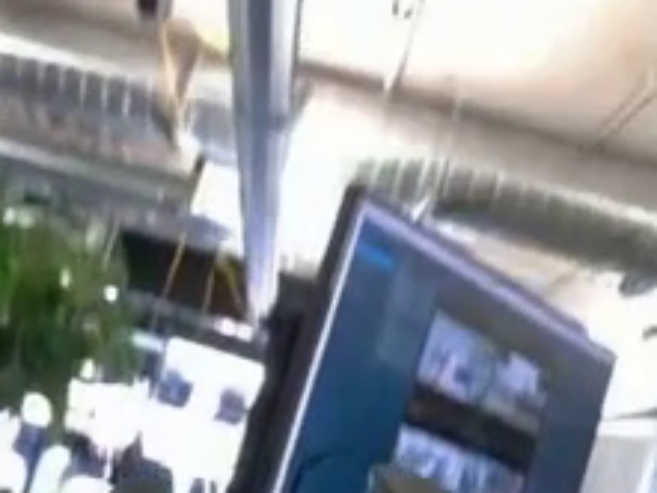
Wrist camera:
If I'm looking through this camera, how far away is the spot at pixel (492,69)?

4.65 m.

If I'm looking through this camera, how far away is the spot at pixel (578,443)?

1.71 m.

If I'm looking through this camera, how far away is the spot at pixel (191,405)?

5.45 m.

If I'm looking through this camera, how far away is the spot at pixel (25,155)?

5.82 m.

If I'm looking through this camera, how far away is the spot at pixel (480,40)?

4.46 m.

